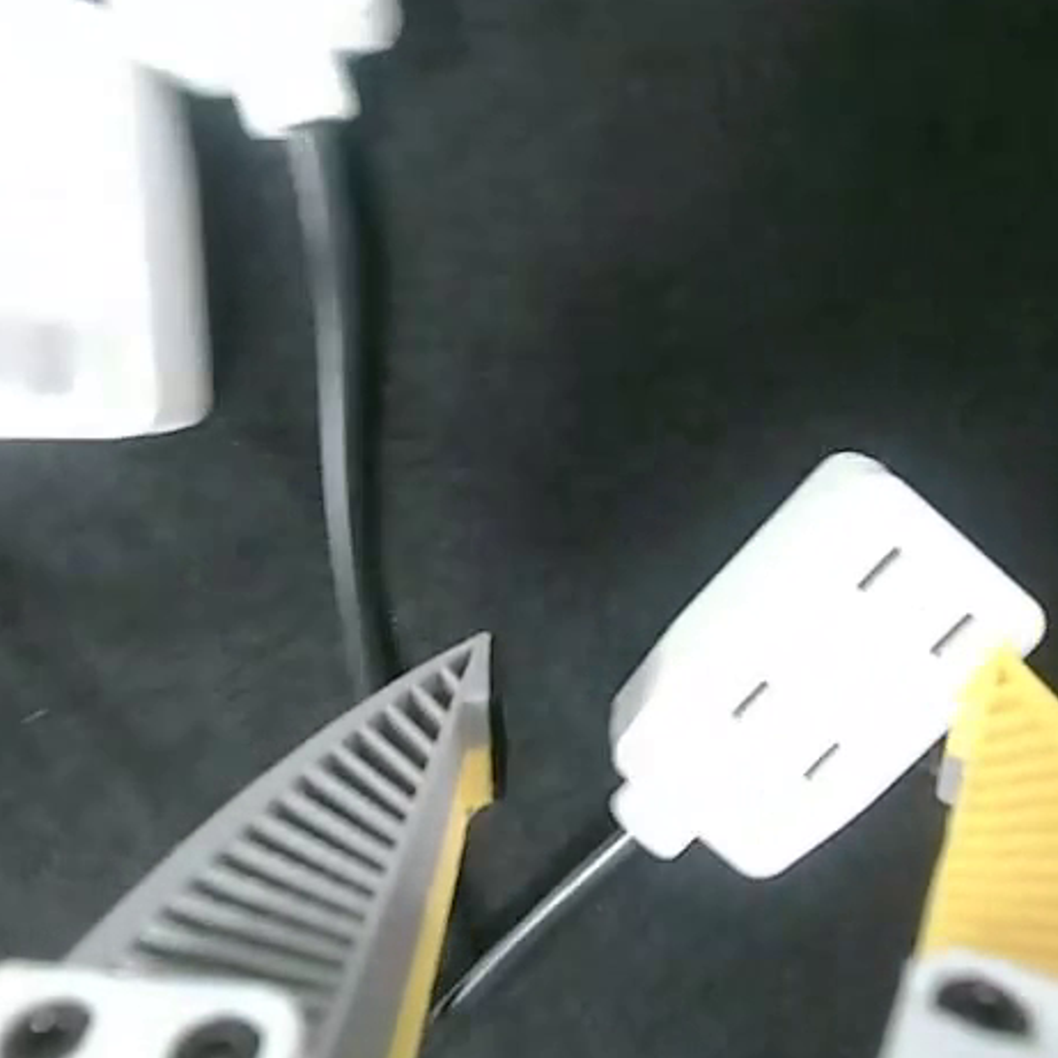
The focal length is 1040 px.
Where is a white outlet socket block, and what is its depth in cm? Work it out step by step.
Location: (813, 668)
Edge pixels: (640, 842), (955, 528)
Size in the image = √((955 − 640)² + (842 − 528)²) = 445 px
True size ≈ 5.7 cm
Depth = focal length × true size ÷ size in the image = 1040 × 5.7 ÷ 445 = 13.3 cm
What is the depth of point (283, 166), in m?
0.135
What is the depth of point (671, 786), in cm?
13.1
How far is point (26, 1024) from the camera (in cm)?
7.0
